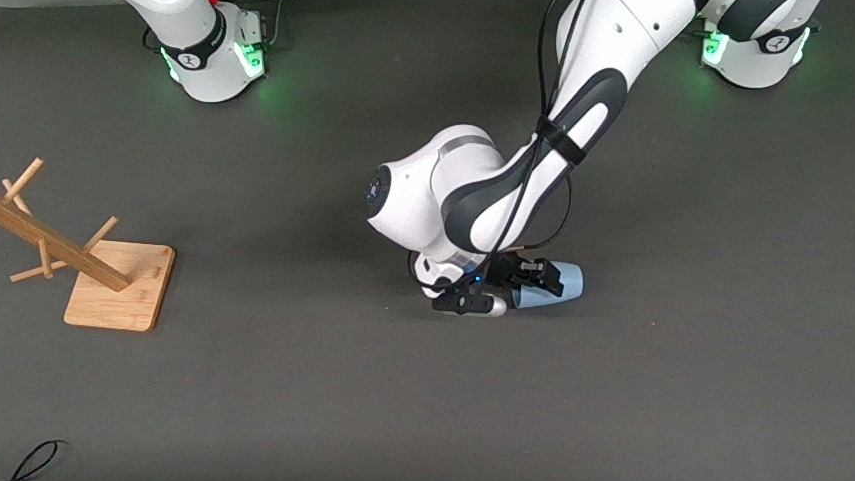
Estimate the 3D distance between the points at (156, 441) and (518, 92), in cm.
87.5
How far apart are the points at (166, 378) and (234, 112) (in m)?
0.525
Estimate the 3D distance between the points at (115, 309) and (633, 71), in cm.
91.8
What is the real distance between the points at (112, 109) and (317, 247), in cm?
52.4
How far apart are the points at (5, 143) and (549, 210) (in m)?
1.053
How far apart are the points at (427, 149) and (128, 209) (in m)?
0.702
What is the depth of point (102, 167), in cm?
122.8
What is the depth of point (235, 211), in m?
1.180
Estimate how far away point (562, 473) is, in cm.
100.0
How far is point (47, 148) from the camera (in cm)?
125.0
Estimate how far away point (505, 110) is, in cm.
122.0
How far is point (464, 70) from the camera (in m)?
1.259
